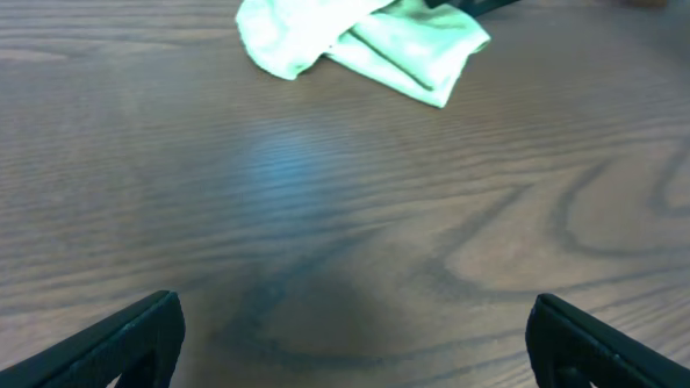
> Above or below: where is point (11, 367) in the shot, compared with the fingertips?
Below.
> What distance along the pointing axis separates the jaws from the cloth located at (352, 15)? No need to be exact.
~10 inches.
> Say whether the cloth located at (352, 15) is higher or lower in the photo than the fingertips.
Higher.
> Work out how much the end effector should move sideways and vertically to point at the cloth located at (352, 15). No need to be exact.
0 inches right / 2 inches up.
